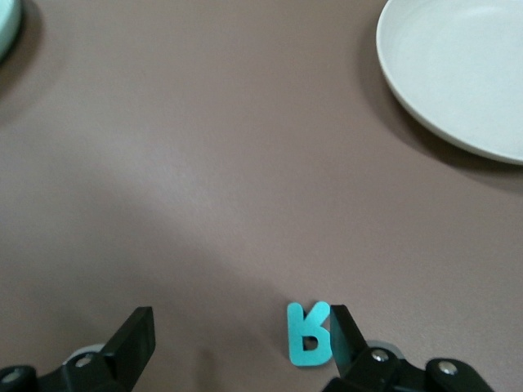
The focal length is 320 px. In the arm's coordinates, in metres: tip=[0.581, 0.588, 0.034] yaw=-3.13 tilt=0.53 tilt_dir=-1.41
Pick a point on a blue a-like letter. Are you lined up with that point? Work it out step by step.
Blue a-like letter: pixel (307, 327)
Going straight down, the gripper lands at: (250, 315)
Error right in the picture ≈ 0.034 m
Error up in the picture ≈ -0.007 m
Picture right, in the arm's axes = (cos(yaw), sin(yaw)) = (cos(-3.13), sin(-3.13)) = (-1.000, -0.012)
Picture up, in the arm's axes = (-sin(yaw), cos(yaw)) = (0.012, -1.000)
Move = error right × picture right + error up × picture up = 0.034 × (-1.000, -0.012) + (-0.007) × (0.012, -1.000) = (-0.034, 0.007) m
New position = tip + move = (0.581, 0.588) + (-0.034, 0.007) = (0.547, 0.595) m
Length of the move = √((-0.034)² + 0.007²) = 0.035 m
Lined up (within 0.02 m)? 0.035 ≥ 0.02, so no
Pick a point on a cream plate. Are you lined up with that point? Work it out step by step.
Cream plate: pixel (451, 53)
Going straight down, the gripper lands at: (250, 315)
Error right in the picture ≈ 0.165 m
Error up in the picture ≈ 0.197 m
Picture right, in the arm's axes = (cos(yaw), sin(yaw)) = (cos(-3.13), sin(-3.13)) = (-1.000, -0.012)
Picture up, in the arm's axes = (-sin(yaw), cos(yaw)) = (0.012, -1.000)
Move = error right × picture right + error up × picture up = 0.165 × (-1.000, -0.012) + 0.197 × (0.012, -1.000) = (-0.163, -0.199) m
New position = tip + move = (0.581, 0.588) + (-0.163, -0.199) = (0.418, 0.389) m
Length of the move = √((-0.163)² + (-0.199)²) = 0.257 m
Lined up (within 0.02 m)? 0.257 ≥ 0.02, so no
